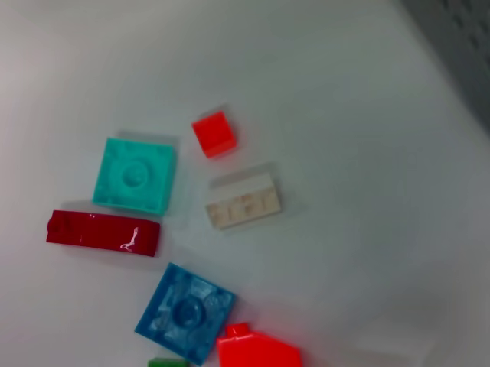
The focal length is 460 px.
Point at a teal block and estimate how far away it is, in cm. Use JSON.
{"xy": [136, 173], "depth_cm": 21.0}
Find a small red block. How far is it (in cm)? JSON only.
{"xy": [213, 131], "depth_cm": 20.9}
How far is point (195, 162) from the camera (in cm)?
21.8
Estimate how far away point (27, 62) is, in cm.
24.1
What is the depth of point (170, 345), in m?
0.193
